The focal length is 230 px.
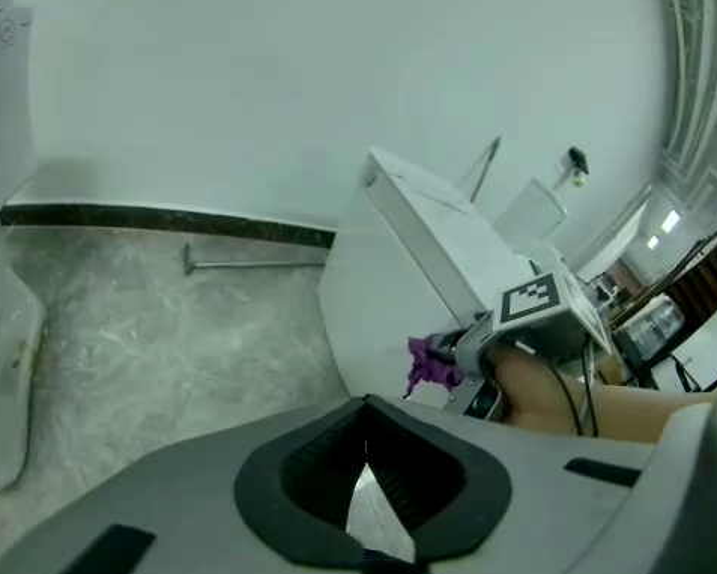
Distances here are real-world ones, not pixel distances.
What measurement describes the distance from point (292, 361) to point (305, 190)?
58.6 cm

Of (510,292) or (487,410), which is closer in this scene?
(487,410)

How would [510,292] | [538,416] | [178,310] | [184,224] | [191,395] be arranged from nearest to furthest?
[538,416]
[510,292]
[191,395]
[178,310]
[184,224]

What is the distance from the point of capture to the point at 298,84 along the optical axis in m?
0.494

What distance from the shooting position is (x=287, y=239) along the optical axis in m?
0.912

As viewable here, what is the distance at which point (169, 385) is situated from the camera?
432 mm

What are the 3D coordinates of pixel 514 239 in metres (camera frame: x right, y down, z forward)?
(0.678, -0.205, 0.867)

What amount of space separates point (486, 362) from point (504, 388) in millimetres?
25

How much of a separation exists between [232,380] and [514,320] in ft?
2.029

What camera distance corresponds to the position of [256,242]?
844 millimetres

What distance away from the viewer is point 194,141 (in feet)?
1.662

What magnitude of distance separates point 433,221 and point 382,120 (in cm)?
51.5

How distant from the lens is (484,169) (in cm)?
95.3

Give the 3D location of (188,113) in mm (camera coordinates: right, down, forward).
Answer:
(-461, -471, 440)

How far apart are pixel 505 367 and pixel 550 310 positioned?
5.5 cm

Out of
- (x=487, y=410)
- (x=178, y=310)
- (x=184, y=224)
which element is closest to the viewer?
(x=487, y=410)

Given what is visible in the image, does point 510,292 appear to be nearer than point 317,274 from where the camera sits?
Yes

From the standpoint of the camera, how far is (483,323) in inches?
7.42

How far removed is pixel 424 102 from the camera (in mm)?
639

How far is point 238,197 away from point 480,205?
1204 millimetres

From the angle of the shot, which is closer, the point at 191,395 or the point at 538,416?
the point at 538,416

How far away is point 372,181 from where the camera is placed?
490 millimetres

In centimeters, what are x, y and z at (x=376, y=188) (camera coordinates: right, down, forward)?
(4.0, -21.7, 47.6)
